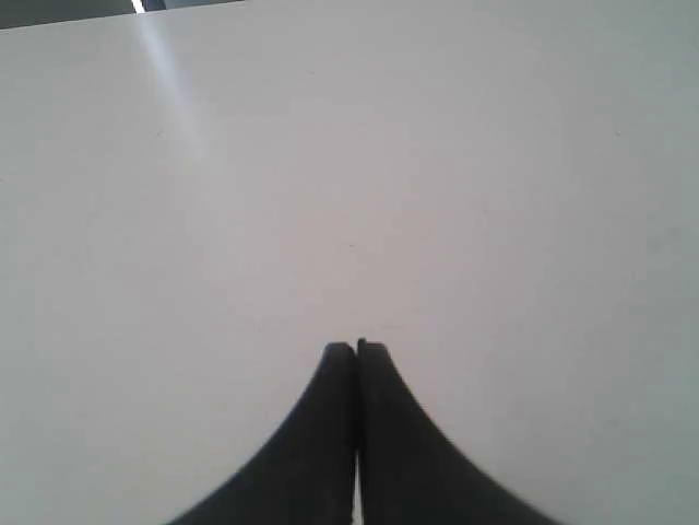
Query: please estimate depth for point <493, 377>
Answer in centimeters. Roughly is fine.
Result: 25 cm
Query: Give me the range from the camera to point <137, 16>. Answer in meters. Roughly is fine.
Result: 0.72 m
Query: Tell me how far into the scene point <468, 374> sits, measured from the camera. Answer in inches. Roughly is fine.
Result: 10 in
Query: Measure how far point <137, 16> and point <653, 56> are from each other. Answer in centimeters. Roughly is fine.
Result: 61 cm
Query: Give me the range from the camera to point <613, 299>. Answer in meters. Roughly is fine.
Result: 0.28 m
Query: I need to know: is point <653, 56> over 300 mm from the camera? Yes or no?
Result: yes
